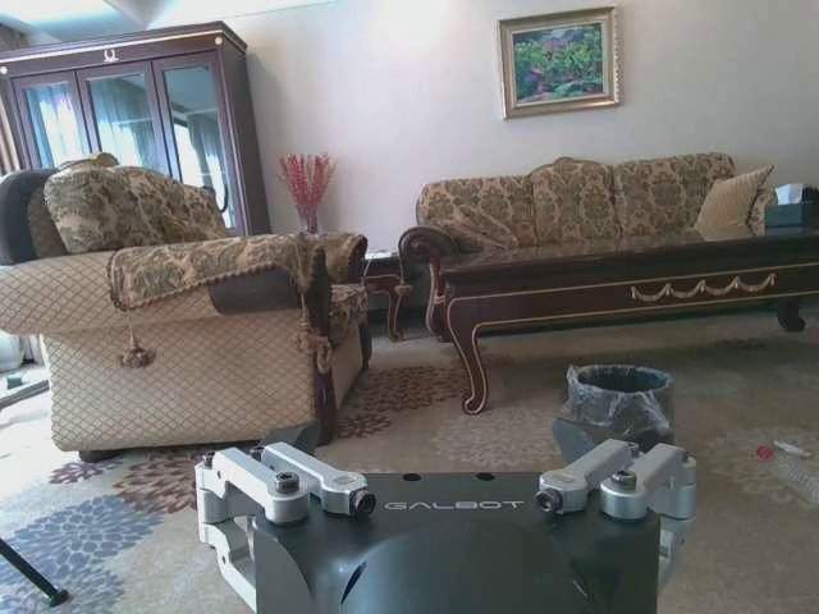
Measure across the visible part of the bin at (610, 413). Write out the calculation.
Physical size ≈ 22.5 cm
Endpoints: (561, 413), (672, 413)
Size in pixels = 672 − 561 = 111 px
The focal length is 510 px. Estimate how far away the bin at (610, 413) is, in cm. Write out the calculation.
Distance = focal length × physical size / size in pixels = 510 × 22.5 / 111 = 103.4 cm
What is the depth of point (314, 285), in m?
1.480
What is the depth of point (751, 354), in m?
2.003
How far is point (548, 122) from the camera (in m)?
3.481
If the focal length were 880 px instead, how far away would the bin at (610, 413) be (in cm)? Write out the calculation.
Distance = focal length × physical size / size in pixels = 880 × 22.5 / 111 = 178.4 cm
